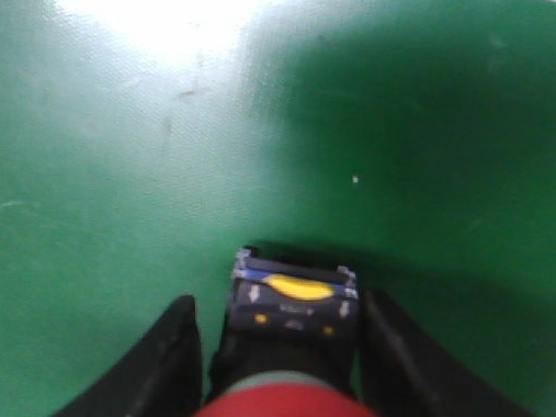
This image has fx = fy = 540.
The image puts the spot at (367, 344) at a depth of 11 centimetres.
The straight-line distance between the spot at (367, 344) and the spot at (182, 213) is 6 centimetres.
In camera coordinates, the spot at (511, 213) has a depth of 14 centimetres.
